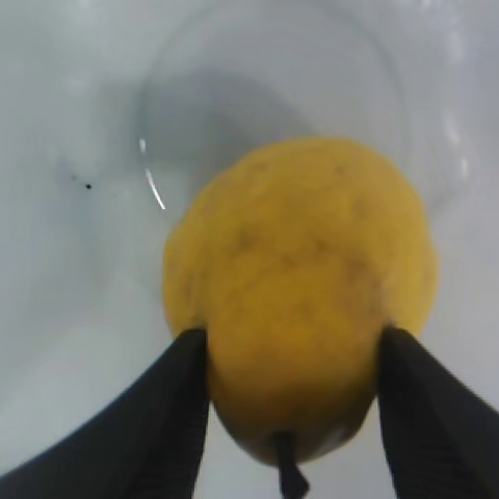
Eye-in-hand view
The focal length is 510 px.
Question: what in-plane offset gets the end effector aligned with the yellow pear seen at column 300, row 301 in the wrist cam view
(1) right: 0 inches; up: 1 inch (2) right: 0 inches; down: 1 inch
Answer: (1) right: 0 inches; up: 1 inch

